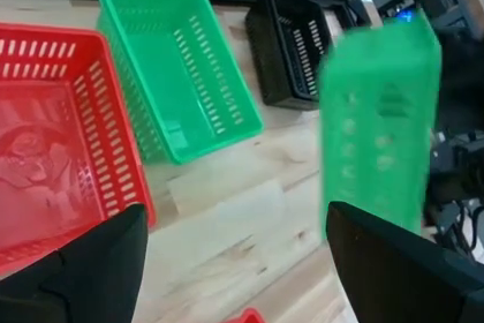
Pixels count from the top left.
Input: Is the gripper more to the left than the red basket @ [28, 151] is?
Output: no
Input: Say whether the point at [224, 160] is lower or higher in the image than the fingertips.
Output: higher
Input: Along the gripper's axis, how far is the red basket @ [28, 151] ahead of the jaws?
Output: 164 mm
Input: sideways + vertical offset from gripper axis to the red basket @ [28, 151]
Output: 141 mm left and 36 mm down
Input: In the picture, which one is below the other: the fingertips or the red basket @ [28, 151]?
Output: the fingertips
